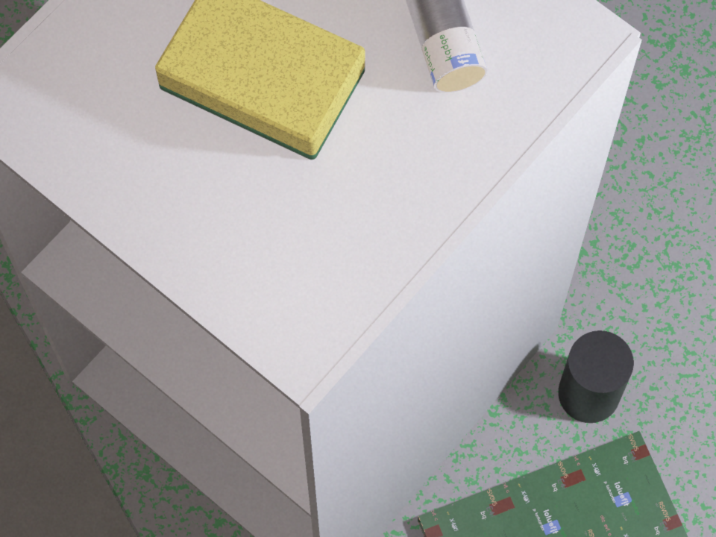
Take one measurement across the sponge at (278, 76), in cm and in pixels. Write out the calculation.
Actual size ≈ 10.8 cm
Opposite edges: (177, 29), (344, 107)
Size in the image = sqrt((344 - 177)^2 + (107 - 29)^2) = 184 px
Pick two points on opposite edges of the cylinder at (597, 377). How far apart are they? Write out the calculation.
Actual size ≈ 5.1 cm
Opposite edges: (565, 365), (624, 388)
Size in the image = sqrt((624 - 565)^2 + (388 - 365)^2) = 63 px
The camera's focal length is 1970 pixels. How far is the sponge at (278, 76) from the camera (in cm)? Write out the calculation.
Distance from the camera = focal length * actual size / size in the image = 1970 * 10.8 / 184 = 115.6 cm
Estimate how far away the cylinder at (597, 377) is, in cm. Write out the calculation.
Distance from the camera = focal length * actual size / size in the image = 1970 * 5.1 / 63 = 159.5 cm
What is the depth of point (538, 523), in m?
1.622
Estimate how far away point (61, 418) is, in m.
2.489
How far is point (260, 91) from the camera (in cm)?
114.5
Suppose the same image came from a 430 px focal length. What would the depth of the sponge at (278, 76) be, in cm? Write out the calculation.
Distance from the camera = focal length * actual size / size in the image = 430 * 10.8 / 184 = 25.2 cm
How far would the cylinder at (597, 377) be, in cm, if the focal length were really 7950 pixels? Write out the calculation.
Distance from the camera = focal length * actual size / size in the image = 7950 * 5.1 / 63 = 643.6 cm
